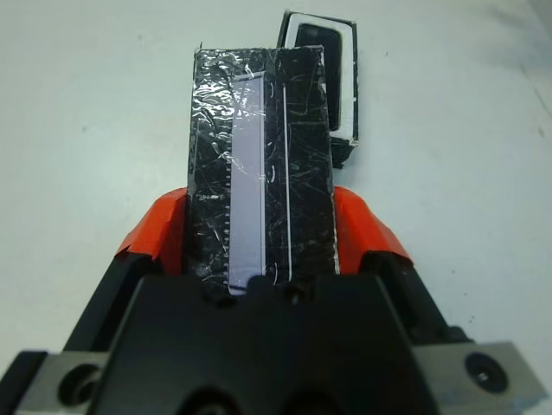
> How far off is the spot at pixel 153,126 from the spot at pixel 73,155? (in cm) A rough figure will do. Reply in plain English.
Around 5 cm, point to point.
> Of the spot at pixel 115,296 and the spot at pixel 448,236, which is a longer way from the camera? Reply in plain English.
The spot at pixel 448,236 is farther.
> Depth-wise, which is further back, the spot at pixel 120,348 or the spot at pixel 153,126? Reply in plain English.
the spot at pixel 153,126
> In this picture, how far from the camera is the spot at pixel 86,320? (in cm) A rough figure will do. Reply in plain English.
It's about 6 cm away.
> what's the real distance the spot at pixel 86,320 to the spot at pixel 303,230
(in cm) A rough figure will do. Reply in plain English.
Estimated: 8 cm.
